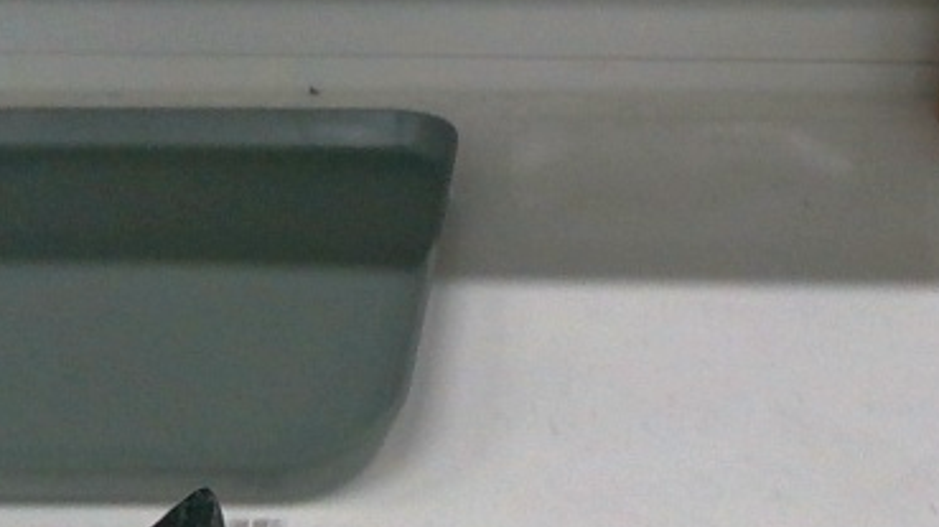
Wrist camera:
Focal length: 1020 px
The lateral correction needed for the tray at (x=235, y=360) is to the left.
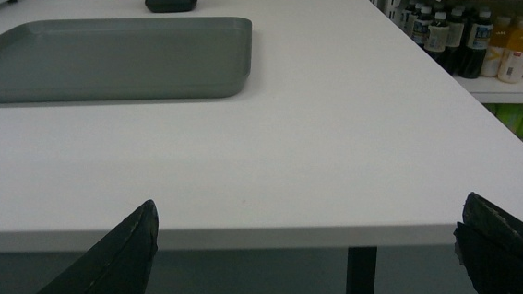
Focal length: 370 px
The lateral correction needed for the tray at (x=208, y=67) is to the left.
